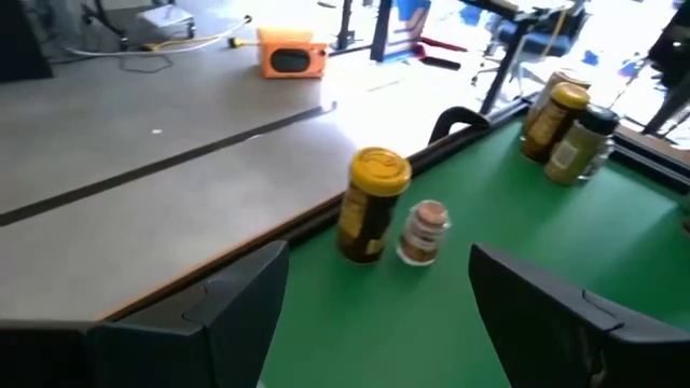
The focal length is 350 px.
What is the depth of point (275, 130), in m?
1.90
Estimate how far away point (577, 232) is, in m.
0.42
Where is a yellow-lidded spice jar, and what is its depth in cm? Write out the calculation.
Position in the image: (380, 168)
Edge pixels: (344, 195), (391, 213)
Apparent size = sqrt((391 - 344)^2 + (213 - 195)^2) = 50 px
True size: about 4.2 cm
Distance from the camera = focal length * true size / apparent size = 350 * 4.2 / 50 = 29.4 cm
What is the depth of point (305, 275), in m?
0.32
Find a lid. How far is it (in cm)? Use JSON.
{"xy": [597, 119], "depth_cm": 42.9}
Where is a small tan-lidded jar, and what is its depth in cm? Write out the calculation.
Position in the image: (427, 224)
Edge pixels: (411, 264), (436, 202)
Apparent size = sqrt((436 - 411)^2 + (264 - 202)^2) = 67 px
True size: about 6.6 cm
Distance from the camera = focal length * true size / apparent size = 350 * 6.6 / 67 = 34.5 cm
